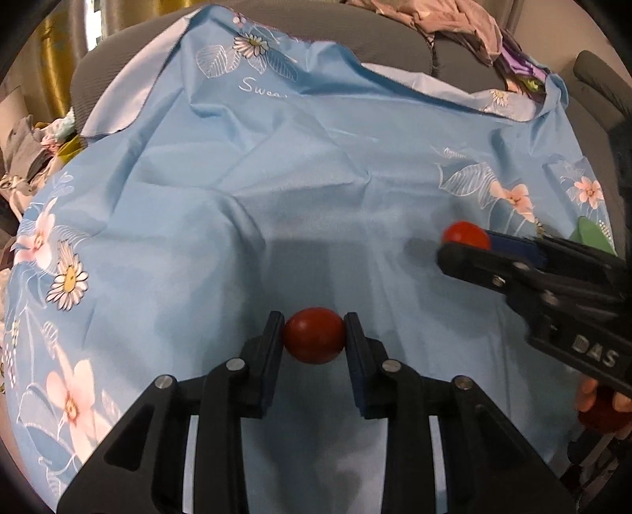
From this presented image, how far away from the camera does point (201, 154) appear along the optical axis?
0.717 ft

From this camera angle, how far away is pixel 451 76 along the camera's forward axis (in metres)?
0.372

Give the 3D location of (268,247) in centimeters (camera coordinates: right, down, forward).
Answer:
(-3.5, -0.8, 17.3)

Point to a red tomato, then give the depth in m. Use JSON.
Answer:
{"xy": [315, 335], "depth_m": 0.101}

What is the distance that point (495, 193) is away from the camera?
8.22 inches

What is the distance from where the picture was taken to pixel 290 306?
0.502ft

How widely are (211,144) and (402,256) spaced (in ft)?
0.747

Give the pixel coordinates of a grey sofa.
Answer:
(454,55)

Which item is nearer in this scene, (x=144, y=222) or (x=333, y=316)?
(x=333, y=316)

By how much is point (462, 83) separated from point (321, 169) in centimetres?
51.3

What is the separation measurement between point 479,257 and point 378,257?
91 millimetres

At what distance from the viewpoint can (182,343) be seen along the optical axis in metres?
0.122

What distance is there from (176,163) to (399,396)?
0.868ft

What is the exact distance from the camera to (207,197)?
14.8 cm

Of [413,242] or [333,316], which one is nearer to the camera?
[333,316]

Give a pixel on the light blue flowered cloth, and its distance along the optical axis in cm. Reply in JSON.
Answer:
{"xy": [316, 178], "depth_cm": 17.8}

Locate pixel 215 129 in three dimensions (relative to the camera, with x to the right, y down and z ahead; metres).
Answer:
(-0.122, -0.154, 0.243)

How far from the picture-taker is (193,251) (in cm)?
13.6

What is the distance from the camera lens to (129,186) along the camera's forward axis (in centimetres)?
16.6

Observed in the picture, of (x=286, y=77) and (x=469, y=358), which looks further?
(x=286, y=77)
